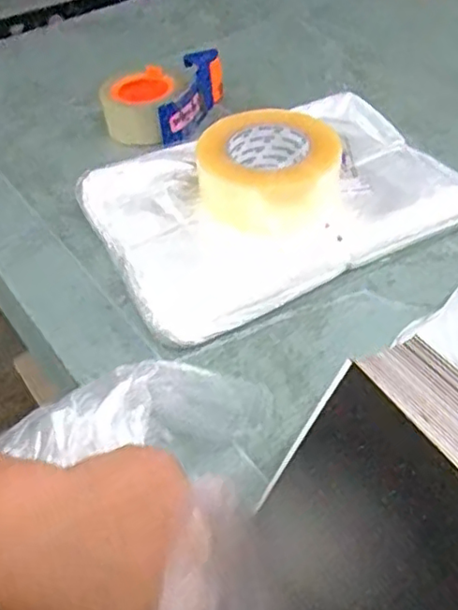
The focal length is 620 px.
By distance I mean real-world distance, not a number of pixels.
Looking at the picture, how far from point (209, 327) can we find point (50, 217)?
9.86 inches

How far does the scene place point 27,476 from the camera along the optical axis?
25.0 cm

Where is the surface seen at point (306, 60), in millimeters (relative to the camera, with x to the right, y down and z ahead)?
(110, -347, 857)

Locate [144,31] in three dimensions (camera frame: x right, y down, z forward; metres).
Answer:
(-0.135, -0.440, 0.968)

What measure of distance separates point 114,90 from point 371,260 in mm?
397

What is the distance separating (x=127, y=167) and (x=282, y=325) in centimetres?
23.3

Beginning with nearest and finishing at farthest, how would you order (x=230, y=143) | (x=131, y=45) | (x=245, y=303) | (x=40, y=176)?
1. (x=245, y=303)
2. (x=230, y=143)
3. (x=40, y=176)
4. (x=131, y=45)

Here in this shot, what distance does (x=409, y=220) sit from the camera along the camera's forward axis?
0.581 meters

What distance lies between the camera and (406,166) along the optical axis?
62.8 cm

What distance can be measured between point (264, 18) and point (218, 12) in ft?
0.256

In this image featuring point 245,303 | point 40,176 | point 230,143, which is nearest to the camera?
point 245,303

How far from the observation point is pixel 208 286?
0.530m

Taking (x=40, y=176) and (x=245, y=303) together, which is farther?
(x=40, y=176)

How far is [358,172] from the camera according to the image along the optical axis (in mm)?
621

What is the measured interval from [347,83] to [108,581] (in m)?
0.729

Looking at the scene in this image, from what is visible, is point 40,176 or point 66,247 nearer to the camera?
point 66,247

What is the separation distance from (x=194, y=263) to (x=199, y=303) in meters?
0.048

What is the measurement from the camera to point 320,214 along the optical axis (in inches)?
22.14

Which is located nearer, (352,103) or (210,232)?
(210,232)

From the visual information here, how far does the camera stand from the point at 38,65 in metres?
0.906

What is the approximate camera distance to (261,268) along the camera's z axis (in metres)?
0.540

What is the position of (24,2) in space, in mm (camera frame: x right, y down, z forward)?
(-562, -834, 1653)

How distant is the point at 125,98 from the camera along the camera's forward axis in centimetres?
74.6
